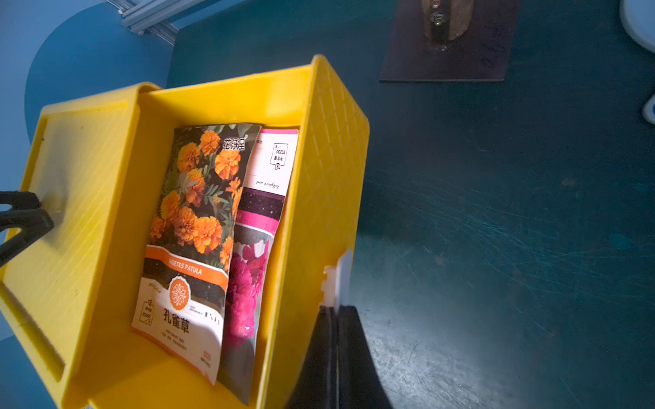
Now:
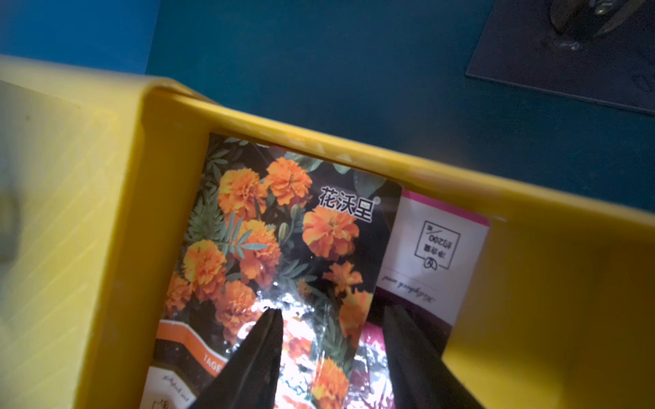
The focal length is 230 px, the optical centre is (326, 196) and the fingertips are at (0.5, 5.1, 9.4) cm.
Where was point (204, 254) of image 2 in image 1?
[171, 200]
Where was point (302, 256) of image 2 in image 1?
[215, 181]
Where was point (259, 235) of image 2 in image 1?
[194, 176]
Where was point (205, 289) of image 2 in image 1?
[170, 218]
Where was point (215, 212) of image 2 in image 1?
[175, 172]
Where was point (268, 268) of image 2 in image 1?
[199, 193]
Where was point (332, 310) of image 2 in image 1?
[230, 208]
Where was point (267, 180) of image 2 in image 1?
[200, 145]
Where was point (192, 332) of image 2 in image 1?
[164, 249]
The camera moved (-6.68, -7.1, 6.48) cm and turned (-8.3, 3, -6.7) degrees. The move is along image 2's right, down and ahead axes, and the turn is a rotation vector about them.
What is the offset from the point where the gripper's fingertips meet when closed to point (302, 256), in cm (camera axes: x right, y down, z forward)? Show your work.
In image 1: (215, 181)
Lens distortion: small
Without the rotation = (215, 181) rotated by (8.3, -3, 6.7) degrees = (201, 132)
Shift in y = 132 - 256 = -124 px
Pixels from centre = 132 - 196 = -64 px
Depth = (focal length · move down - pixels from centre · move ahead) / shift = (230 · (-7.1) - (-64) · 6.48) / (-124) = (-1633 - (-414.72)) / (-124) = -1218.28 / (-124) = 9.8 cm
Right of the camera ≈ -1.1 cm
Down from the camera ≈ 2.4 cm
Offset = (right, down, depth) - fingertips = (-1.1, 2.4, 9.8) - (0.5, 5.1, 9.4) = (-1.6, -2.7, 0.4) cm
Between the fingers? no
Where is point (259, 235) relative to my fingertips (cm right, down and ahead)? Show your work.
In image 1: (194, 176)
Lens distortion: small
Without the rotation = (194, 176) rotated by (8.3, -3, 6.7) degrees = (179, 123)
Shift in y = 123 - 235 = -112 px
Pixels from centre = 123 - 196 = -73 px
Depth = (focal length · move down - pixels from centre · move ahead) / shift = (230 · (-7.1) - (-73) · 6.48) / (-112) = (-1633 - (-473.04)) / (-112) = -1159.96 / (-112) = 10.4 cm
Right of the camera = (x - centre x) · depth / focal length = (259 - 326) · 10.4 / 230 = -3.0 cm
Down from the camera = (y - centre y) · depth / focal length = (235 - 196) · 10.4 / 230 = 1.8 cm
Offset = (right, down, depth) - fingertips = (-3.0, 1.8, 10.4) - (0.5, 5.1, 9.4) = (-3.5, -3.3, 1.0) cm
Between the fingers? no
